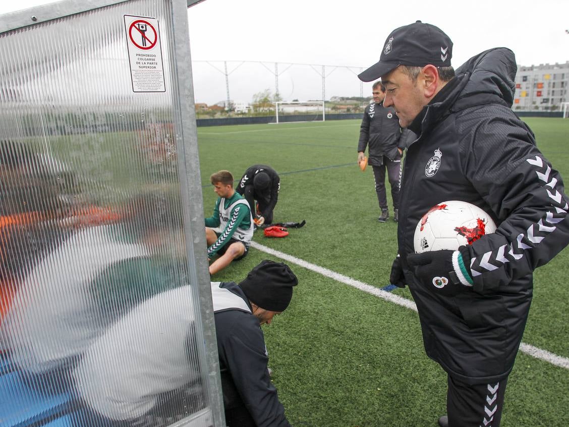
Question: What would you say the width of the dark beanie hat at (270, 285) is in m?
Answer: 0.21 metres

Question: What would you say the width of the black glove at (436, 271) is in m?
Answer: 0.12 metres

Question: Tell me the actual length of the black baseball cap. Measure in m.
Answer: 0.30 metres

Question: How much distance separates the camera from the black glove at (436, 271) in m?
Answer: 1.51 metres

Question: If you measured from the camera, would the black baseball cap or the dark beanie hat at (270, 285) be closer?
Answer: the black baseball cap

Question: Give me the longest visible dimension of the soccer ball. Measure in m.
Answer: 0.23 metres

Question: need distance the black baseball cap at (411, 50) to the soccer ball at (451, 226)
Measure in m.
Answer: 0.55 metres

